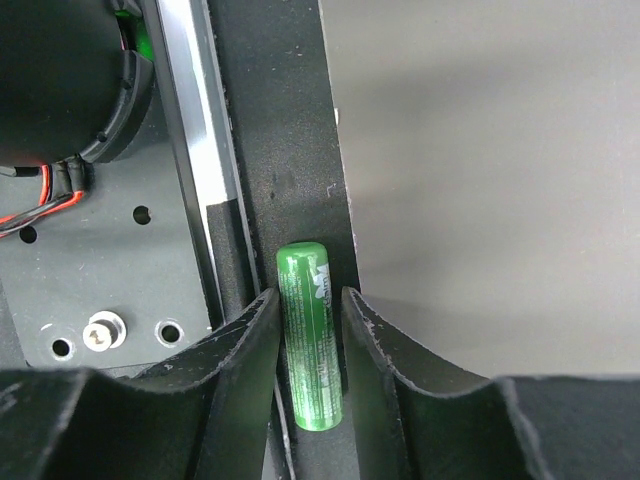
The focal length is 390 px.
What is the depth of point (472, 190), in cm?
12.5
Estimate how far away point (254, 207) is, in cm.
14.7
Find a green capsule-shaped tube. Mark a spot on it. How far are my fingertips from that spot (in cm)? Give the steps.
Where the fingertips would meet: at (310, 296), depth ≈ 14.9 cm
Green capsule-shaped tube: at (303, 262), depth ≈ 13.0 cm
Ahead = object depth - fingertip depth = 13.0 - 14.9 = -1.9 cm
Right of the fingertips ≈ -0.2 cm
Down from the fingertips ≈ -1.4 cm
Total distance = sqrt(ahead^2 + right^2 + down^2) = sqrt((-1.9)^2 + (-0.2)^2 + (-1.4)^2) = 2.4 cm
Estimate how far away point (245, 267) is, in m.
0.14
